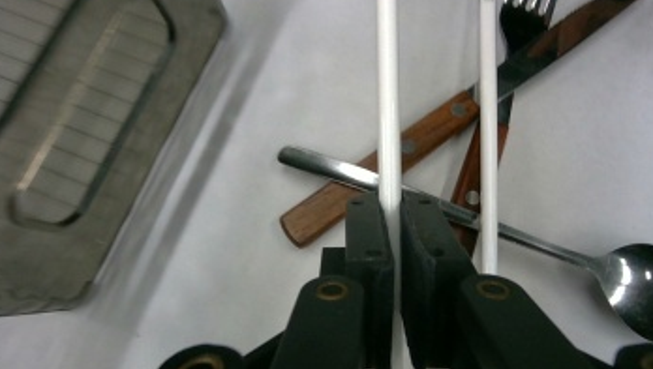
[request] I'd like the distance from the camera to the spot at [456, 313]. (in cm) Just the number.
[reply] 7.1
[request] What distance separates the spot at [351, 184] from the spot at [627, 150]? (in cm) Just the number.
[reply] 12.7
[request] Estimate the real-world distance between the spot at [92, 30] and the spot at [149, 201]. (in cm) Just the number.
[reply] 7.9
